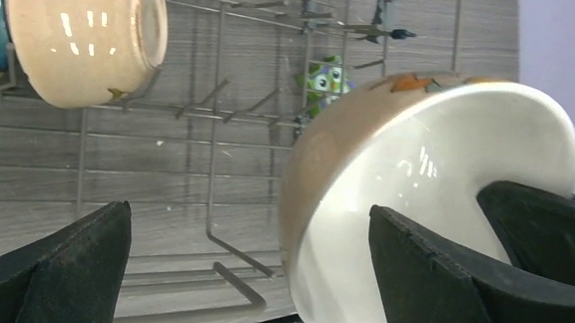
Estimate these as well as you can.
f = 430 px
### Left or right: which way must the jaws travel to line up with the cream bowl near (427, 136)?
Hmm, right.

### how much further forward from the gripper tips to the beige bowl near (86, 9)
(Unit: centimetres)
Around 14.7 centimetres forward.

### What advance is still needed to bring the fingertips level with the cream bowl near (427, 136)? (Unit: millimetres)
That'd be 45 millimetres.

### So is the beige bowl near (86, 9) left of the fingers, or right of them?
Left for the beige bowl near (86, 9).

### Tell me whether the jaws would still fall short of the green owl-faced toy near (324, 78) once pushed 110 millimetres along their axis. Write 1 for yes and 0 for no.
1

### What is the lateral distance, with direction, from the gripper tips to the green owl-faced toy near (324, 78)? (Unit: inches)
2.9 inches right.

